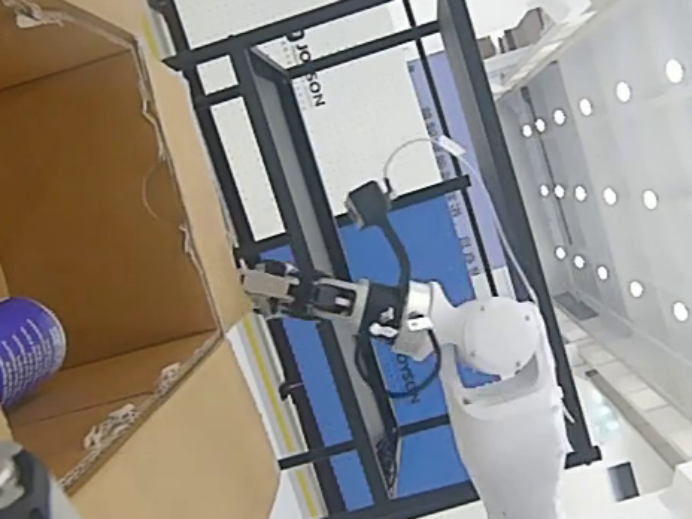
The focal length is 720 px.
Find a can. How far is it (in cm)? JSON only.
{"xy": [15, 345], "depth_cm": 42.8}
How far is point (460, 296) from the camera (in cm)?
342.2
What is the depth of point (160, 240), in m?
0.547
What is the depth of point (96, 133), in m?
0.539
